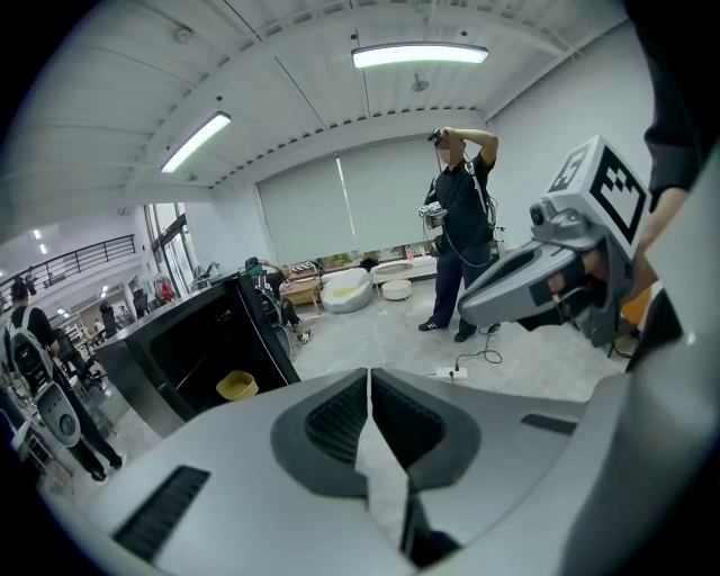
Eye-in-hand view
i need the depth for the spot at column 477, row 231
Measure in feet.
3.4

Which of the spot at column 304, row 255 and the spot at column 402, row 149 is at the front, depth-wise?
spot at column 402, row 149

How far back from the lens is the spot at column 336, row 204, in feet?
9.4

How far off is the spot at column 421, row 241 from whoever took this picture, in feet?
9.8

